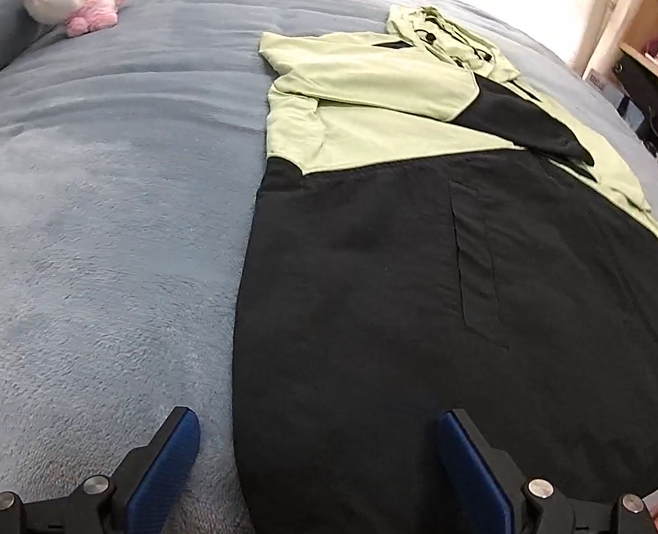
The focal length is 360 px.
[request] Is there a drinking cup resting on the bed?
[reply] No, there is not.
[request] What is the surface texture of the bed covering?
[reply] The covering has a soft, plush, fleecy texture.
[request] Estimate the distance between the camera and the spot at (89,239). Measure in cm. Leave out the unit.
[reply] 16.9
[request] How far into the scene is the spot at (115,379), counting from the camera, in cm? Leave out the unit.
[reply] 12.9
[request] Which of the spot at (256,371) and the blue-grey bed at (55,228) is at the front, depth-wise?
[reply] spot at (256,371)
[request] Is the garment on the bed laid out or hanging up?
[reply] Laid out
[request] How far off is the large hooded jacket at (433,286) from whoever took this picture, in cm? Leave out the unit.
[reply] 16.3
